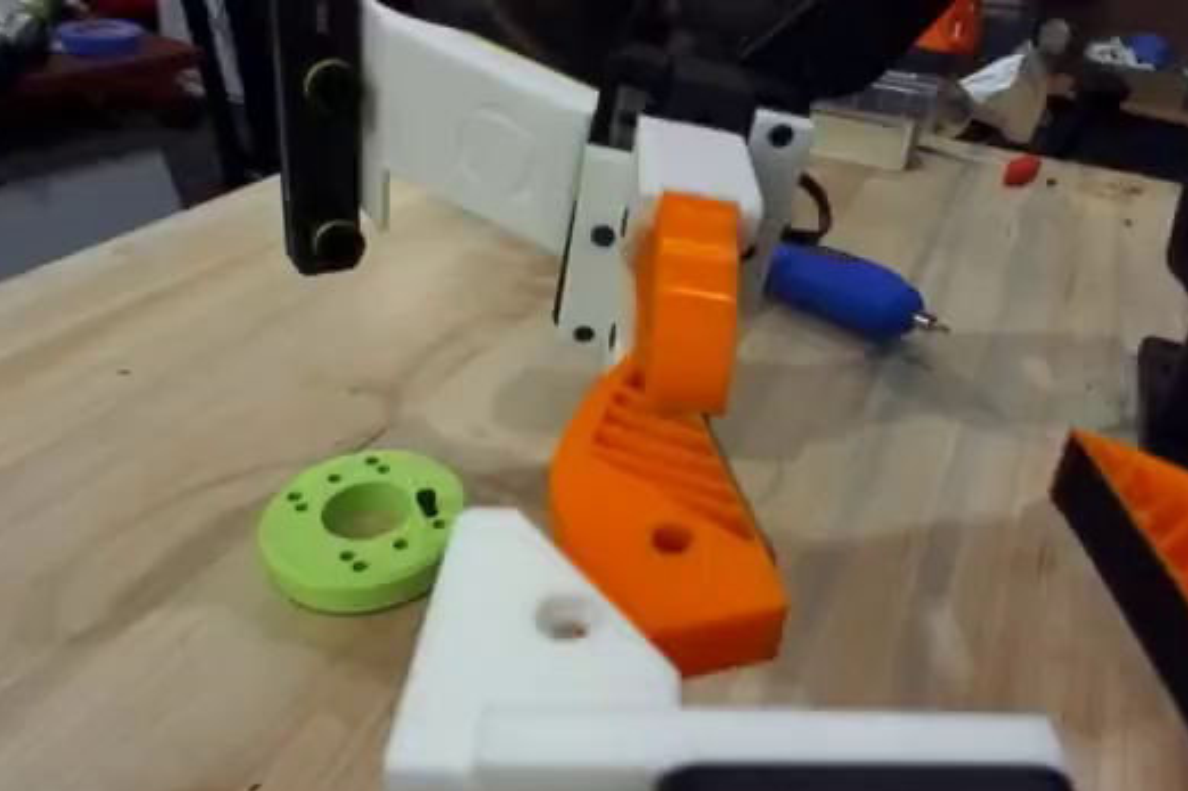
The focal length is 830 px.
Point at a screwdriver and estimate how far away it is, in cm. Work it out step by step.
Pixel: (826, 283)
Opposite edges: (846, 327), (874, 262)
Apparent size = √((874 - 846)² + (327 - 262)²) = 71 px
True size ≈ 4.6 cm
Distance = focal length · true size / apparent size = 830 · 4.6 / 71 = 53.8 cm
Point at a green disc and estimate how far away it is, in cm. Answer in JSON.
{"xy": [359, 520], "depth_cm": 38.6}
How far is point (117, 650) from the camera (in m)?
0.326
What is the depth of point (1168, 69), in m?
1.827
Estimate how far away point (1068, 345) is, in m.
0.573
